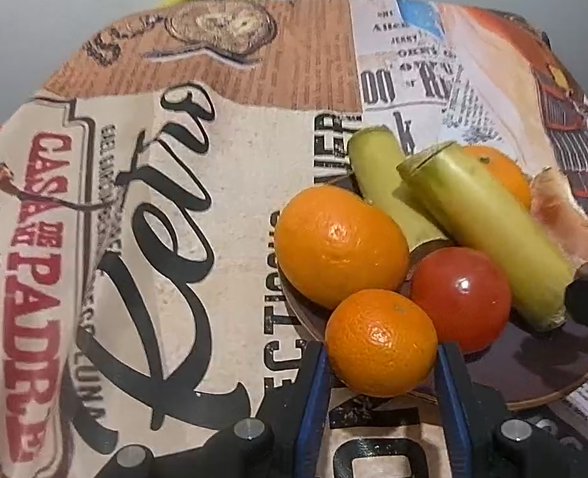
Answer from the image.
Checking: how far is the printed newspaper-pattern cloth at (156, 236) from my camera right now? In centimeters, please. about 22.7cm
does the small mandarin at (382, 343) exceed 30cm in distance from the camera no
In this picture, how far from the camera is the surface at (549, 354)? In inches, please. about 6.2in
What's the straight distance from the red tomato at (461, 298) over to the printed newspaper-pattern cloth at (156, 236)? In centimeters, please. about 16.9cm
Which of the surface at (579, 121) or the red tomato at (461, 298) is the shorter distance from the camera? the red tomato at (461, 298)
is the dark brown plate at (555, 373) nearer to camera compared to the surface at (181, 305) yes
